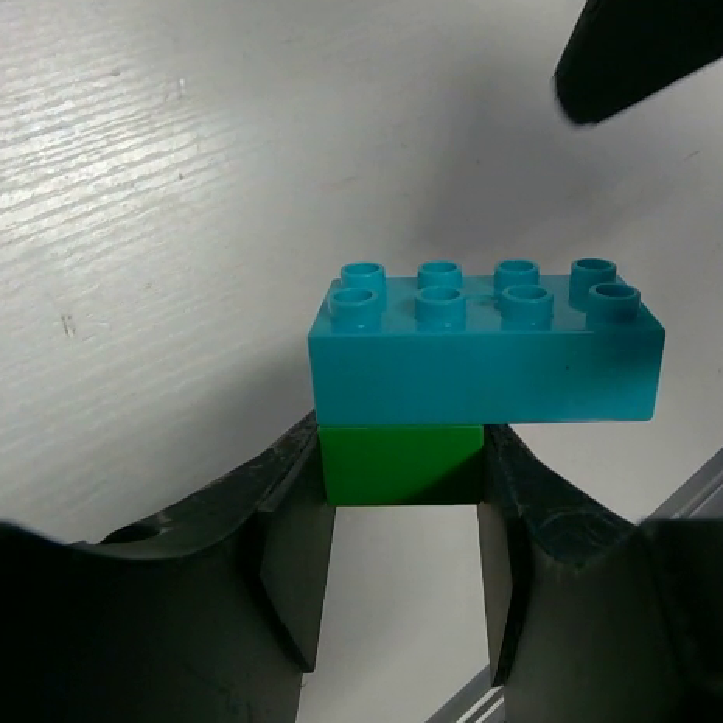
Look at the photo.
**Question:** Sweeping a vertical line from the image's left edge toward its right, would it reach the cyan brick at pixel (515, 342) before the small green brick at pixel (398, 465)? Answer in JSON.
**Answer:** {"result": "no"}

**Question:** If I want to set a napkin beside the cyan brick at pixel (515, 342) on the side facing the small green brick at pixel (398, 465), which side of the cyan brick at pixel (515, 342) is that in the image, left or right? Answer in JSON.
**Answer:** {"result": "left"}

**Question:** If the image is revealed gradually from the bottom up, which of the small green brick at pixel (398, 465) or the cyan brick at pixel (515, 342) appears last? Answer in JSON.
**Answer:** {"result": "the cyan brick"}

